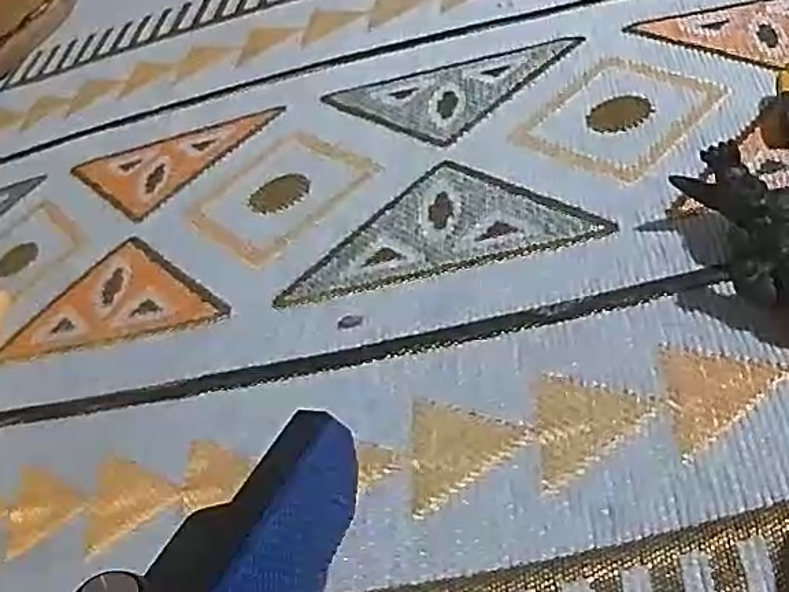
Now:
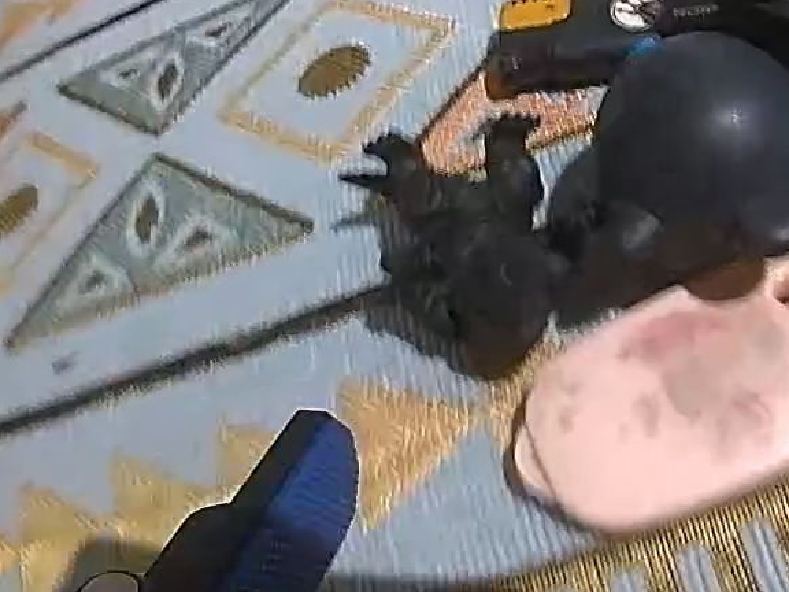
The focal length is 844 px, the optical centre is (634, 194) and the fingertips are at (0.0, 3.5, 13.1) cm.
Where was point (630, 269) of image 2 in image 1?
out of view
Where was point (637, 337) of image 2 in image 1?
out of view
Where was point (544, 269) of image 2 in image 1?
out of view
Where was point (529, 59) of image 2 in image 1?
out of view
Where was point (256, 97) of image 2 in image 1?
[546, 127]
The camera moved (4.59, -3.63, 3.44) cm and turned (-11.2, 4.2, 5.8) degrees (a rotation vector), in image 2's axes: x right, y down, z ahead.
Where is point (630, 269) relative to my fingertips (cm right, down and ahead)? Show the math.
Same point in image 1: out of view, so can't triangulate
Depth: about 13.8 cm
Right of the camera = (x - centre x) * depth / focal length = (630 - 634) * 13.8 / 844 = -0.1 cm
Down from the camera = (y - centre y) * depth / focal length = (269 - 194) * 13.8 / 844 = 1.2 cm
Offset = (right, down, depth) - fingertips = (-0.1, 1.2, 13.8) - (0.0, 3.5, 13.1) = (-0.1, -2.3, 0.7) cm
Between the fingers? no
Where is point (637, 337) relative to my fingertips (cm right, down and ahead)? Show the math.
Same point in image 1: out of view, so can't triangulate
Depth: about 12.8 cm
Right of the camera = (x - centre x) * depth / focal length = (637 - 634) * 12.8 / 844 = 0.0 cm
Down from the camera = (y - centre y) * depth / focal length = (337 - 194) * 12.8 / 844 = 2.2 cm
Offset = (right, down, depth) - fingertips = (0.0, 2.2, 12.8) - (0.0, 3.5, 13.1) = (0.0, -1.3, -0.3) cm
Between the fingers? maybe
